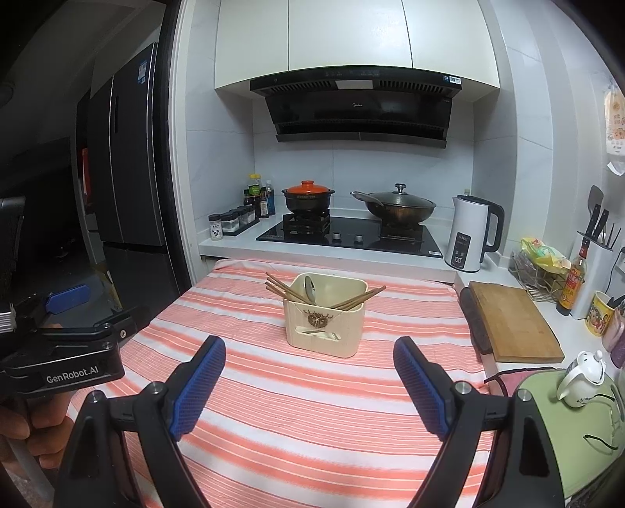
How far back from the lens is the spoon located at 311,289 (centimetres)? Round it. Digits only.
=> 56
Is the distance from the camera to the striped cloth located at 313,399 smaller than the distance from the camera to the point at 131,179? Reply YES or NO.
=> YES
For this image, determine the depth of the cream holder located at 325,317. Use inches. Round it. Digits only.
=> 17
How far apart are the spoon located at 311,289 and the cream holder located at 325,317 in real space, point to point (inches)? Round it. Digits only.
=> 5
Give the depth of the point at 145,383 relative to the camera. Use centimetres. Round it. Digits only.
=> 38
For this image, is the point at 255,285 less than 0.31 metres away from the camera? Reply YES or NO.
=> NO
